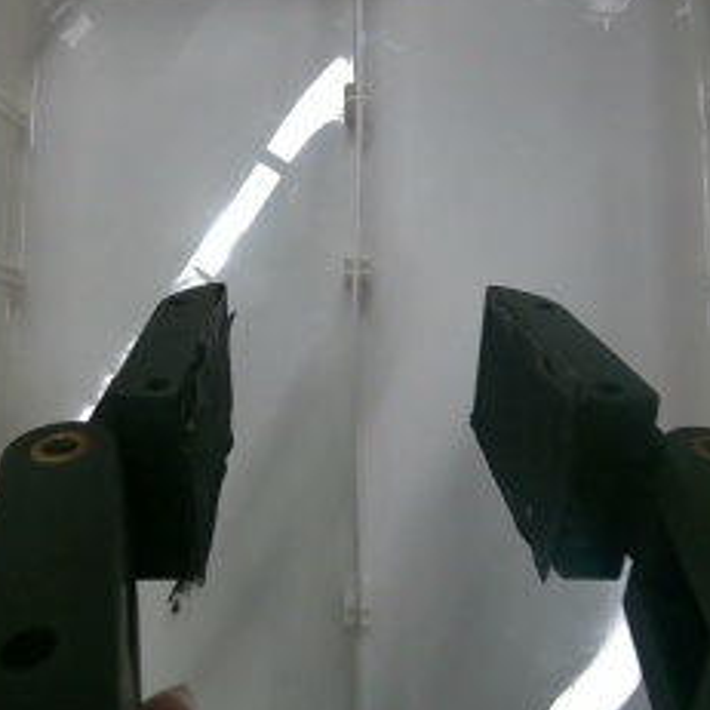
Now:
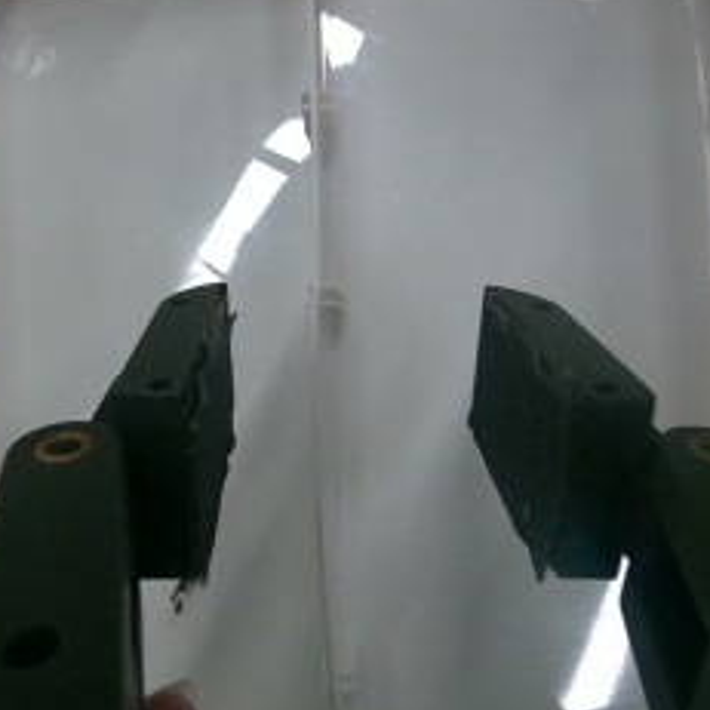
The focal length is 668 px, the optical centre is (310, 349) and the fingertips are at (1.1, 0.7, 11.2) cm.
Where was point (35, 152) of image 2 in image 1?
[95, 129]
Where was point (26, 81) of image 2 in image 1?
[89, 65]
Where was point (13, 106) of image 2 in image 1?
[77, 87]
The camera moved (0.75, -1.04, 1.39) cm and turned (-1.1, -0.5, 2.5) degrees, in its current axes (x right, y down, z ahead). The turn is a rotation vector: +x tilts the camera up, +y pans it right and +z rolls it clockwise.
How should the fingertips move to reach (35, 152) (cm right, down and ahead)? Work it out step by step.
Match in image 1: (95, 129)
Lens distortion: small
Corrected for the turn = (95, 129) rotated by (1.1, 0.5, -2.5) degrees = (90, 125)
Disparity in x = 90 - 35 = 55 px
Pixels from centre = 90 - 310 = -220 px
Depth = (focal length · move right - pixels from centre · move ahead) / disparity = (668 · 0.75 - (-220) · 1.39) / 55 = (501 - (-305.8)) / 55 = 806.8 / 55 = 14.7 cm
Right of the camera = (x - centre x) · depth / focal length = (35 - 310) · 14.7 / 668 = -6.1 cm
Down from the camera = (y - centre y) · depth / focal length = (152 - 349) · 14.7 / 668 = -4.3 cm
Offset = (right, down, depth) - fingertips = (-6.1, -4.3, 14.7) - (1.1, 0.7, 11.2) = (-7.2, -5.0, 3.5) cm
Between the fingers? no
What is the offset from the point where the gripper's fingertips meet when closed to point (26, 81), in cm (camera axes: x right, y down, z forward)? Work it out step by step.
Match in image 1: (89, 65)
Lens distortion: small
Corrected for the turn = (89, 65) rotated by (1.1, 0.5, -2.5) degrees = (81, 60)
Disparity in x = 81 - 26 = 55 px
Pixels from centre = 81 - 310 = -229 px
Depth = (focal length · move right - pixels from centre · move ahead) / disparity = (668 · 0.75 - (-229) · 1.39) / 55 = (501 - (-318.31)) / 55 = 819.31 / 55 = 14.9 cm
Right of the camera = (x - centre x) · depth / focal length = (26 - 310) · 14.9 / 668 = -6.3 cm
Down from the camera = (y - centre y) · depth / focal length = (81 - 349) · 14.9 / 668 = -6.0 cm
Offset = (right, down, depth) - fingertips = (-6.3, -6.0, 14.9) - (1.1, 0.7, 11.2) = (-7.4, -6.7, 3.7) cm
Between the fingers? no
